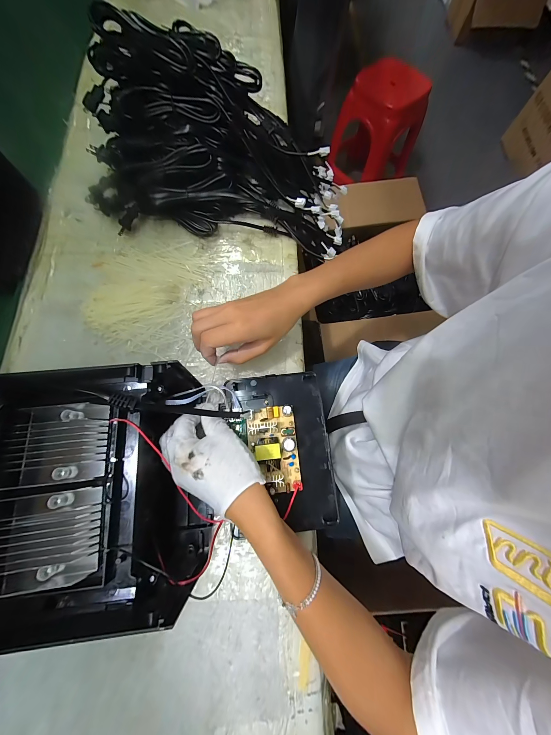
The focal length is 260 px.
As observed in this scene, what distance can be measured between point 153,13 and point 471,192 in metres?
1.911

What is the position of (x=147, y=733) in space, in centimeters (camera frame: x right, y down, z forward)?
(-12.8, 36.5, 25.7)

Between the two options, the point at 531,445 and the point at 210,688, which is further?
the point at 210,688

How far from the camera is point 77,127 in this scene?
48.2 cm

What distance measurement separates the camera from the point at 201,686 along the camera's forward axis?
0.267m

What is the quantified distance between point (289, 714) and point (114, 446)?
1.068 feet

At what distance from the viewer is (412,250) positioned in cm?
33.9

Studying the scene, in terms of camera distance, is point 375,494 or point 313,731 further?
point 375,494

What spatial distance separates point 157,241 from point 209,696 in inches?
22.87

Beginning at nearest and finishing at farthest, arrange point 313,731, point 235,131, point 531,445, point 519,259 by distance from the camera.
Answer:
point 531,445 < point 519,259 < point 313,731 < point 235,131

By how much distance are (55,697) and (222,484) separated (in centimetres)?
29.1

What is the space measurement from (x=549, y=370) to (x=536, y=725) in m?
0.232

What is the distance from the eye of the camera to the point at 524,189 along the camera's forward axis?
22.8 cm

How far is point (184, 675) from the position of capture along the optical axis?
270 millimetres

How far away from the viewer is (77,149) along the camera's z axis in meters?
0.469

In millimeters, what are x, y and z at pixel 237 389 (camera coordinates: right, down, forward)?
(-51, 30, 346)

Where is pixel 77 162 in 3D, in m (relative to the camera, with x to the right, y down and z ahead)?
(-0.353, -0.365, 0.461)

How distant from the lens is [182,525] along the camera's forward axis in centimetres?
30.3

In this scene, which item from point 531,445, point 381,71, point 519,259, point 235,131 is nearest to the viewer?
point 531,445

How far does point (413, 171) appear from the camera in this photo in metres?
1.639

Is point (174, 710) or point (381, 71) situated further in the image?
point (381, 71)

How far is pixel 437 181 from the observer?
169.1 centimetres

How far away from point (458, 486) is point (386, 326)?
1.755 ft
